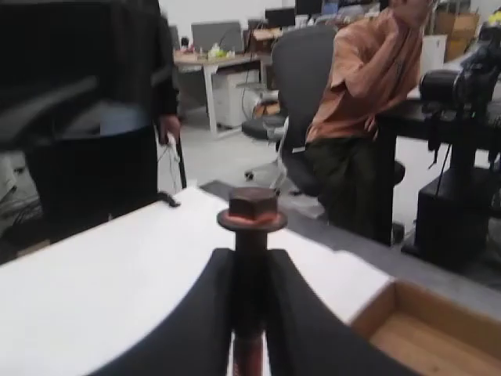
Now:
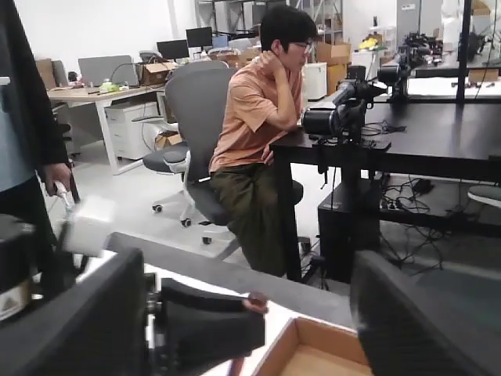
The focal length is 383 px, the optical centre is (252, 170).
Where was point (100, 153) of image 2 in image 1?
[202, 119]
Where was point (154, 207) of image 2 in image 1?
[246, 175]
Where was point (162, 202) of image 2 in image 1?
[254, 170]
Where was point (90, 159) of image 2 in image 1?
[193, 124]
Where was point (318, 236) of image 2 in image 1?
[415, 223]
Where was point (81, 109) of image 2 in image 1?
[189, 74]
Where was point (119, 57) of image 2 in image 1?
[228, 23]
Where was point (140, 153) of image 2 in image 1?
[238, 121]
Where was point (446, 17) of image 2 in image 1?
out of view
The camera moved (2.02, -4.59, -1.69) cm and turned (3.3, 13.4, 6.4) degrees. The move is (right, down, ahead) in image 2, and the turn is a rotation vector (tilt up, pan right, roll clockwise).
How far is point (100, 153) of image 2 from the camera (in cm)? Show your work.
In image 1: (202, 119)
Lens distortion: small
With the camera's turn undone = (202, 119) rotated by (-3.3, -13.4, -6.4) degrees = (102, 150)
Shift in y = 150 - 153 = -3 px, too small to triangulate
Depth by eye ≈ 411.1 cm
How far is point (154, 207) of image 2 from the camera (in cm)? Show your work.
In image 1: (246, 175)
Lens distortion: small
With the camera's turn undone = (246, 175) rotated by (-3.3, -13.4, -6.4) degrees = (156, 203)
Shift in y = 203 - 207 = -4 px, too small to triangulate
Depth by eye ≈ 268.8 cm
